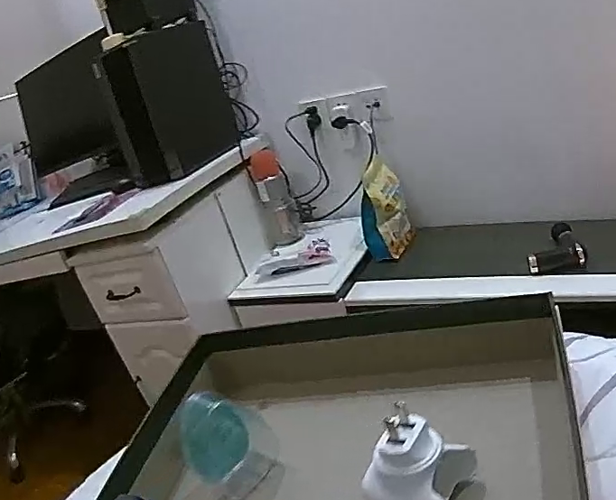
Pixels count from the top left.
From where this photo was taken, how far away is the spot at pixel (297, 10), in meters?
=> It's 1.35 metres away.
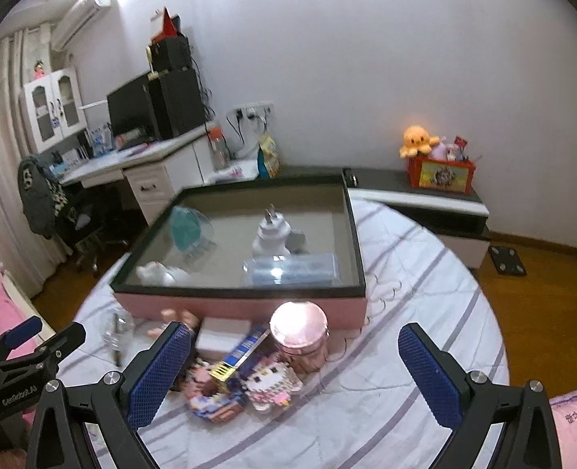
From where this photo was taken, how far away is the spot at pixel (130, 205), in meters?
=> It's 2.02 metres away.
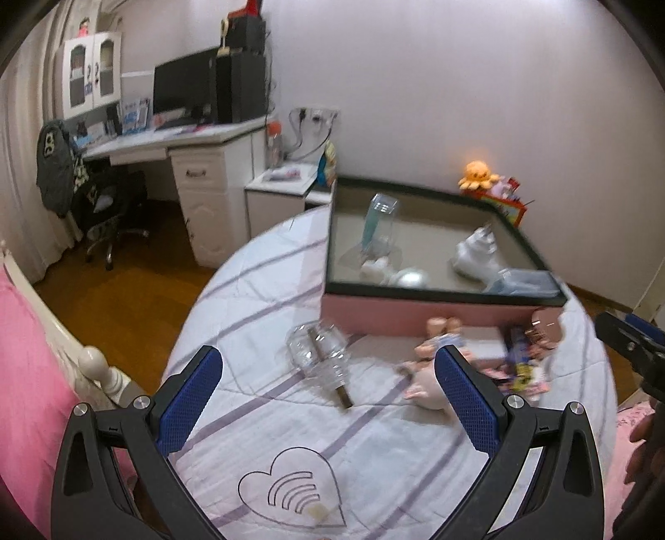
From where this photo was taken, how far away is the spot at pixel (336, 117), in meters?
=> It's 1.17 metres away.
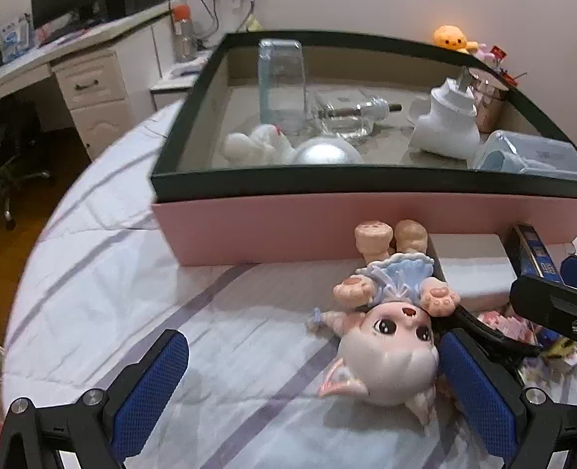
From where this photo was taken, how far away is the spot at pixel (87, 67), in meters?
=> It's 0.73 metres away.
